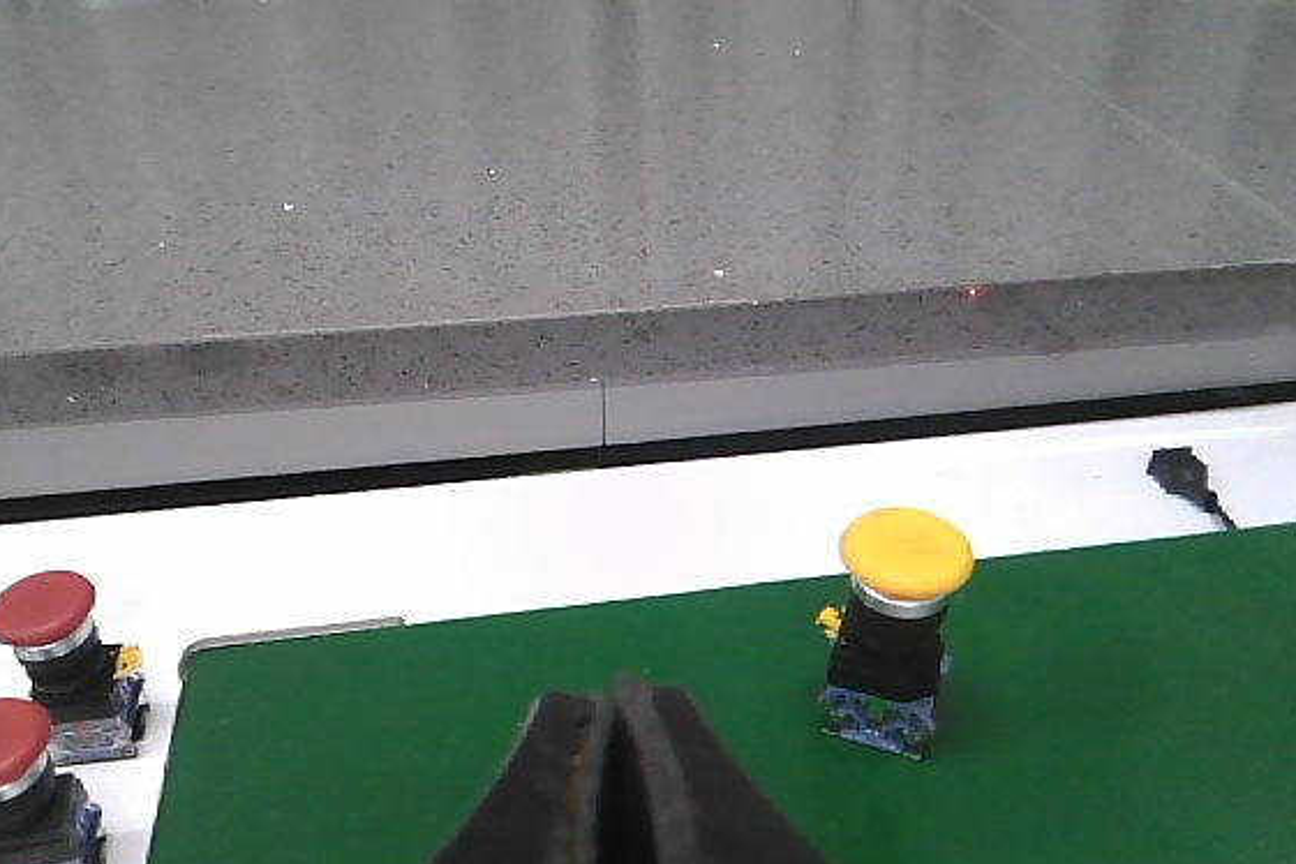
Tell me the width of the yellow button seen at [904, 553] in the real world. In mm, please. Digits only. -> 38
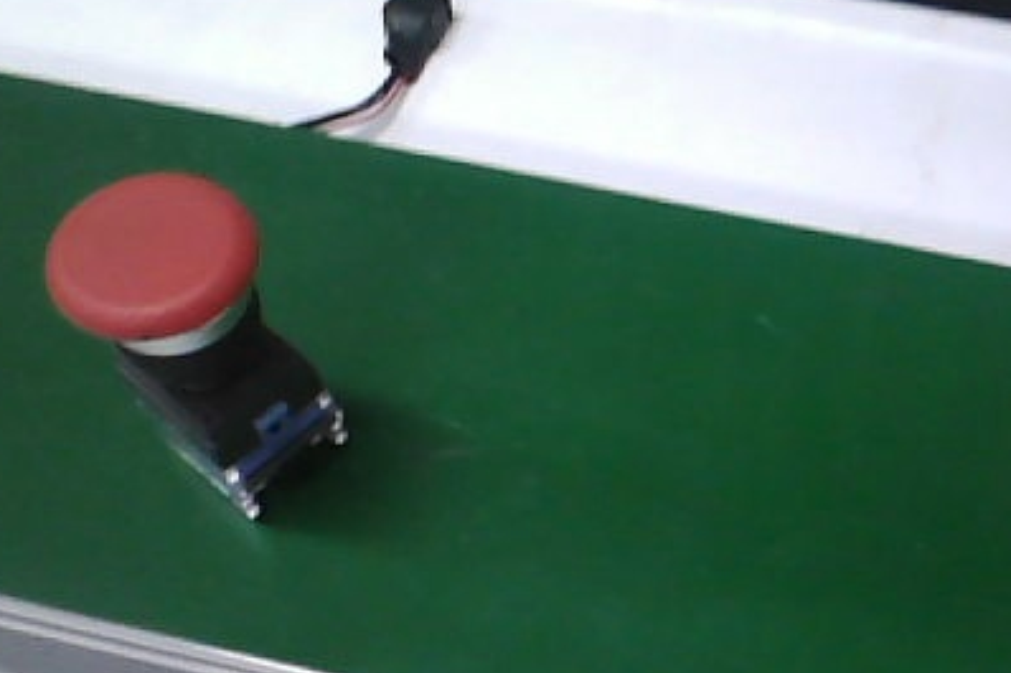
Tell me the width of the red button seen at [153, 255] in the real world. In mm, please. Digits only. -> 36
